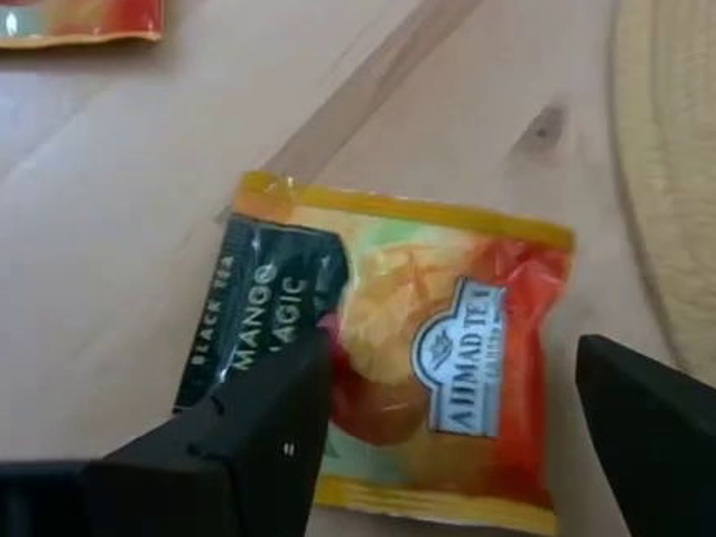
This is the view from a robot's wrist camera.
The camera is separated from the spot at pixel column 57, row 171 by 12.9 centimetres.
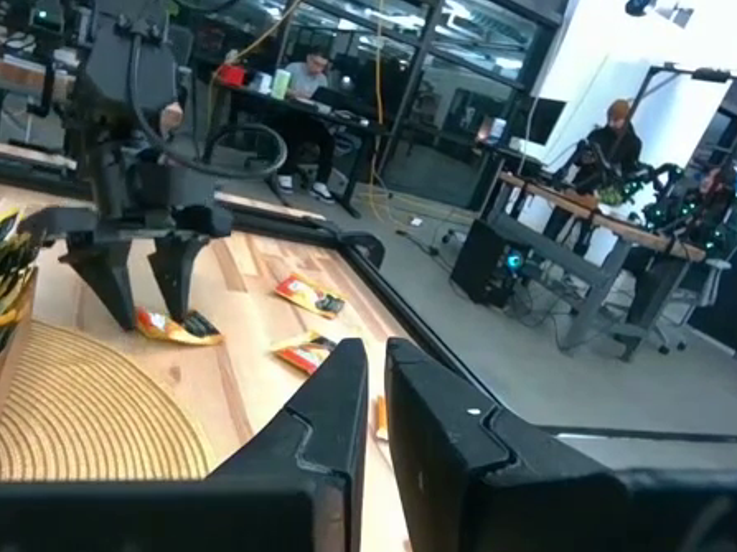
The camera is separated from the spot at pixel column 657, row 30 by 443.6 centimetres.
